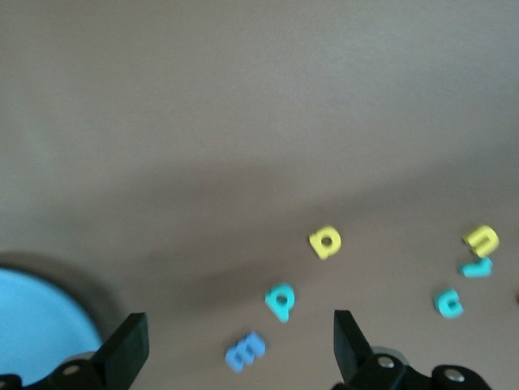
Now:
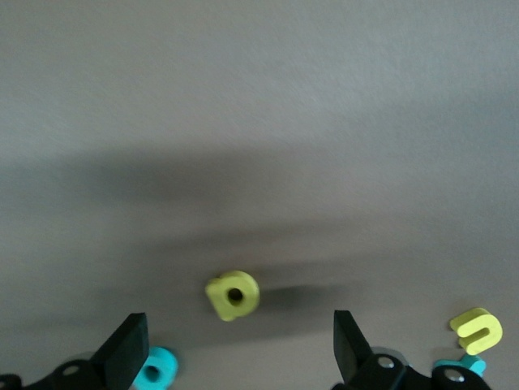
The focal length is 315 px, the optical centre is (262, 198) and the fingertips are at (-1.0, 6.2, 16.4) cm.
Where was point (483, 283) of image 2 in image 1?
[479, 207]
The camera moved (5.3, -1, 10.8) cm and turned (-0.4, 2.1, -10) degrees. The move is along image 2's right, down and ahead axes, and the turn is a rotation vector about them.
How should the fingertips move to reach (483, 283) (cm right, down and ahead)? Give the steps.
In image 1: (479, 207)
Lens distortion: small
Corrected for the turn = (479, 207) rotated by (0.4, -2.1, 10) degrees = (458, 240)
Shift in y = 240 − 283 = -43 px
Pixels from centre = 240 − 198 = 42 px
Depth = (focal length × move down − pixels from centre × move ahead) ÷ shift = (315 × (-1) − 42 × 10.8) ÷ (-43) = (-315 − 453.6) ÷ (-43) = -768.6 ÷ (-43) = 17.9 cm
Right of the camera ≈ 12.7 cm
Down from the camera ≈ 4.9 cm
From the fingertips = (right, down, depth) − fingertips = (12.7, 4.9, 17.9) − (-1.0, 6.2, 16.4) = (13.7, -1.3, 1.5) cm
Between the fingers? no
